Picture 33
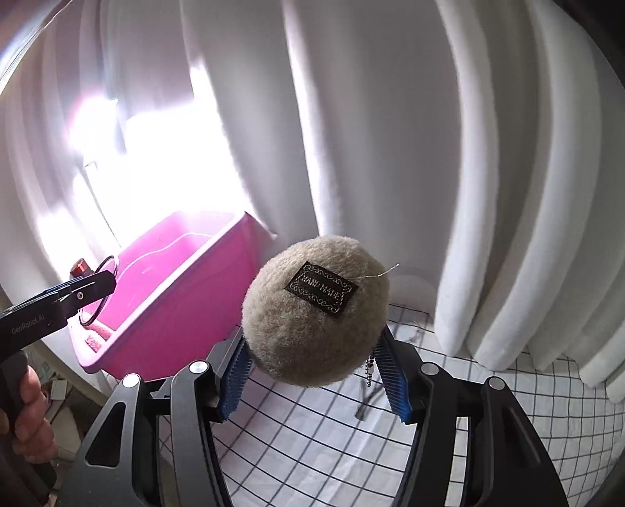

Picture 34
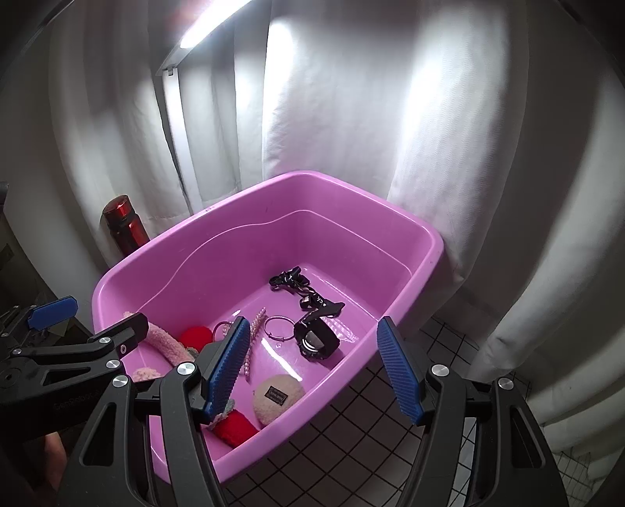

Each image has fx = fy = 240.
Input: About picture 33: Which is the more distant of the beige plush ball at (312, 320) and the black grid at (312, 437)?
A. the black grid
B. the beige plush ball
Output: A
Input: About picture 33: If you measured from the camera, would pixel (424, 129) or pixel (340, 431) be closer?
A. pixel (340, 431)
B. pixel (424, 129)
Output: B
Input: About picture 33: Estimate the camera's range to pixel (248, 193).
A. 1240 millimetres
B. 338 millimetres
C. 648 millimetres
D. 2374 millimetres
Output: B
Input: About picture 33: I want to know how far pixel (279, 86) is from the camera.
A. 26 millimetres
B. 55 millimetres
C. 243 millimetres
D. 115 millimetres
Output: C
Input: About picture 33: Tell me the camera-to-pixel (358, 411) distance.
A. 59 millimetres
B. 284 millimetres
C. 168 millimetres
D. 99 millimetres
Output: B
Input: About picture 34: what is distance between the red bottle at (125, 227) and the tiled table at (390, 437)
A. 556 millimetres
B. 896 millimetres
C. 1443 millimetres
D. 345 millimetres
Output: A
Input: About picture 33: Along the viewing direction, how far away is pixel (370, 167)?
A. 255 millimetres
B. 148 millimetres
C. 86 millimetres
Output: A
